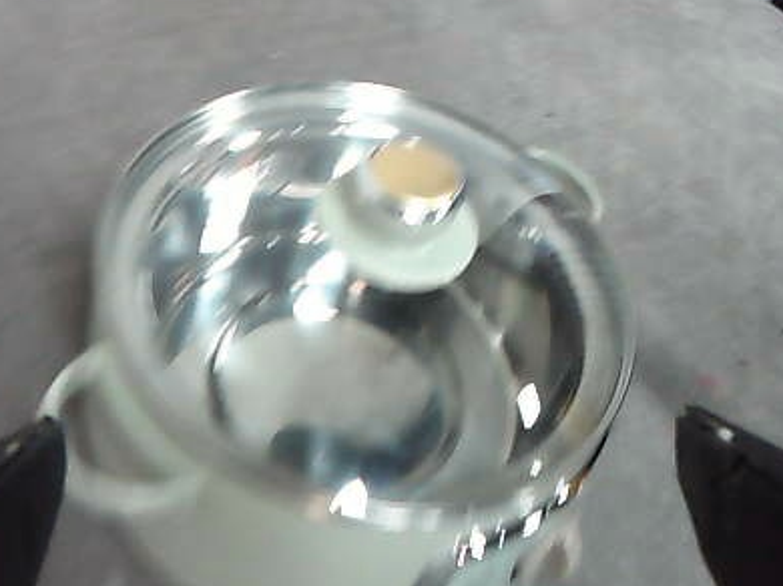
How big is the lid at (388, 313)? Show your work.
Real span ~ 23.6 cm
Edges: (111, 195), (613, 410)
Span in pixels = sqrt((613 - 111)**2 + (410 - 195)**2) = 546 px
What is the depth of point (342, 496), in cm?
33.1
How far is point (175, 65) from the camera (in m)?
0.683
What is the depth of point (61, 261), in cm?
54.4
